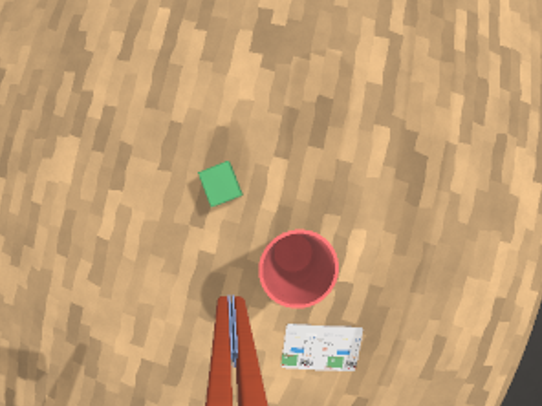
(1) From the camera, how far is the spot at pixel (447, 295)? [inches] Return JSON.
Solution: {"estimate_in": 15.9}
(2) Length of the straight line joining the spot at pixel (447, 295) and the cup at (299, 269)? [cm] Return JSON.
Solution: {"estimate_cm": 18.0}
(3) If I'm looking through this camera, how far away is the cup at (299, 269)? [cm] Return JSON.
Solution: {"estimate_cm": 40.0}
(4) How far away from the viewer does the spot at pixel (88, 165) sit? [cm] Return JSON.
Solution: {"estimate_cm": 40.3}
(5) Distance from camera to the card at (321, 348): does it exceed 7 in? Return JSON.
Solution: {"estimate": true}
